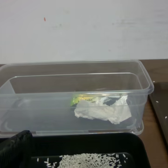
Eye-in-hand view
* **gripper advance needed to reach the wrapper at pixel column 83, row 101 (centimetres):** 14.6
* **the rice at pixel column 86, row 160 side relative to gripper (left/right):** left
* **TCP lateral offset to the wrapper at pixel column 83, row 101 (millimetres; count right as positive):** -31
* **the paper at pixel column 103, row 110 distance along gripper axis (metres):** 0.155
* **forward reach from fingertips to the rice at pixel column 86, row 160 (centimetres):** 9.9
